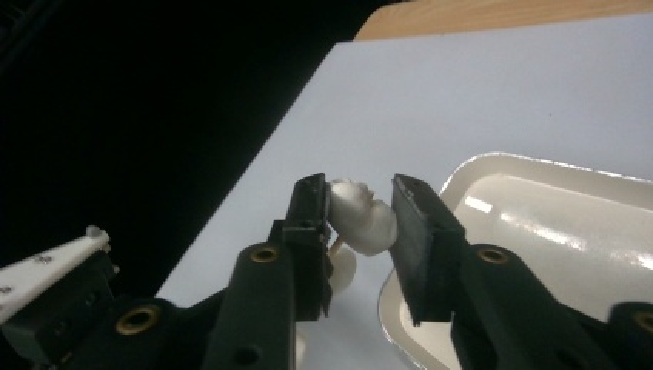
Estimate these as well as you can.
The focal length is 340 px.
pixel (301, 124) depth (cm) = 46.7
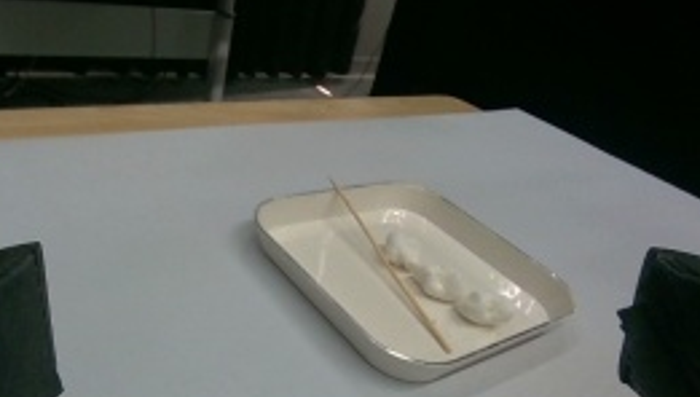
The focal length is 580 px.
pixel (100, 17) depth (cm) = 161.1
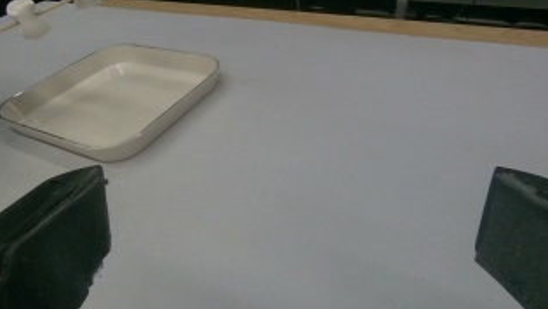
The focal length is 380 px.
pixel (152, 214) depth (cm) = 22.3
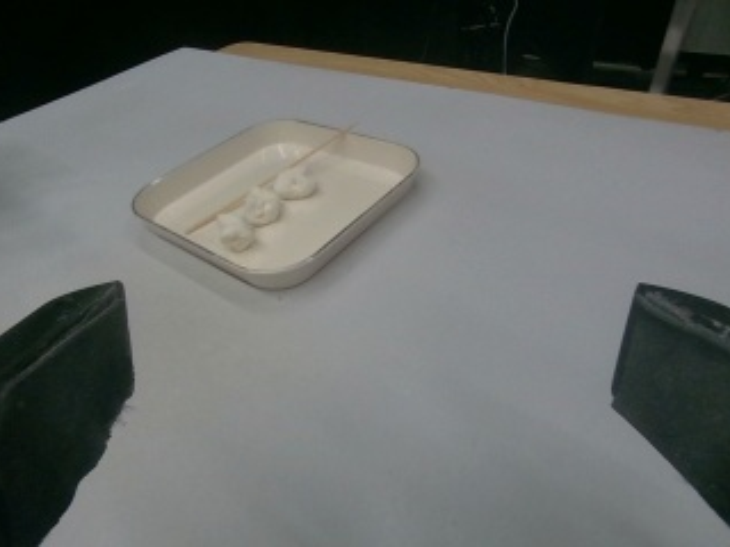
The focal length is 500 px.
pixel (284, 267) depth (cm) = 27.5
